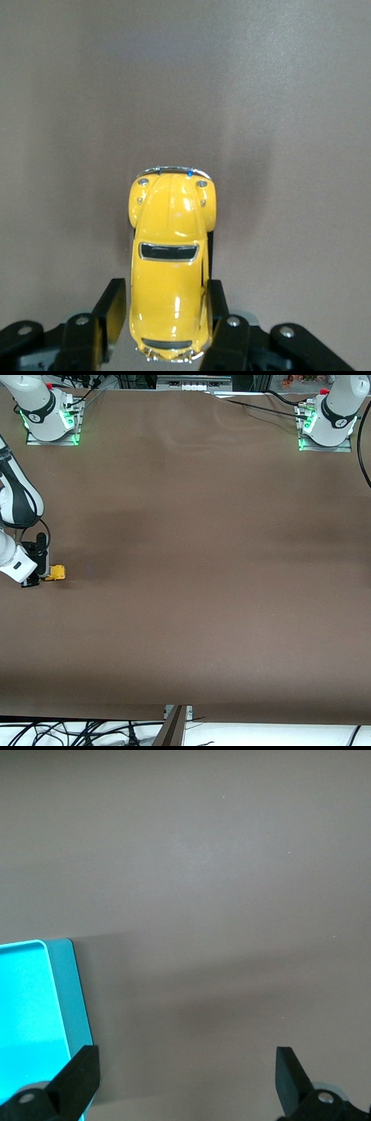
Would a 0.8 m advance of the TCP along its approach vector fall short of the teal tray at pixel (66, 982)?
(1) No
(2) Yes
1
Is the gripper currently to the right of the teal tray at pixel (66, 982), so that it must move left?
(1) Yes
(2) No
1
